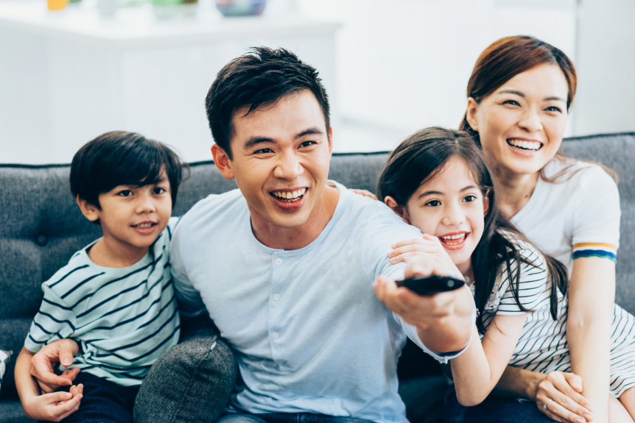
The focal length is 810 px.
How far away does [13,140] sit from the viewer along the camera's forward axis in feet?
15.0

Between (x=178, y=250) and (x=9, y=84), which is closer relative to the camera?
(x=178, y=250)

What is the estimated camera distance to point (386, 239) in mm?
1360

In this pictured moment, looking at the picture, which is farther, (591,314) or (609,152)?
(609,152)

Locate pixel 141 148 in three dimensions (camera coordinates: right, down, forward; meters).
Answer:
(-0.35, -0.12, 1.61)

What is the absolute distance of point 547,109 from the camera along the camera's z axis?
5.41 feet

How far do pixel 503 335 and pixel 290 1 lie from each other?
18.3 ft

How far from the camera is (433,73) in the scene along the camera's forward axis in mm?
5404

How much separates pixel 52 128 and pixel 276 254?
3202 millimetres

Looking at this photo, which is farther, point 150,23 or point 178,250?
point 150,23

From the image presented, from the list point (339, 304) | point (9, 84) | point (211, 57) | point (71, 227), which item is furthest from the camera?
point (9, 84)

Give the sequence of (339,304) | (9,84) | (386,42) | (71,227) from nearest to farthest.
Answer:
1. (339,304)
2. (71,227)
3. (9,84)
4. (386,42)

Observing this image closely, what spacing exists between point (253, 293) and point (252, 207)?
17 cm

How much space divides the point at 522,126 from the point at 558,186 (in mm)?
167

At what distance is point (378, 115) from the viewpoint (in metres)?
6.04

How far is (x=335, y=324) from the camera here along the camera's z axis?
4.78 feet

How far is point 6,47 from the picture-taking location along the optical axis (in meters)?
4.36

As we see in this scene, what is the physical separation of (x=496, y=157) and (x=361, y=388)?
1.83 feet

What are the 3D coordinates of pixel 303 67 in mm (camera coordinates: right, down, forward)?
(-23, -247, 1391)

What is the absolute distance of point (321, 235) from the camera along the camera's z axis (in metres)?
1.47

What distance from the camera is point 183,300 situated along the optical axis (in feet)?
5.53

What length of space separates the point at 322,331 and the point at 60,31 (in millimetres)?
2734

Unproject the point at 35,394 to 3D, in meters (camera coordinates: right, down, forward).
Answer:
(-0.54, 0.35, 1.56)
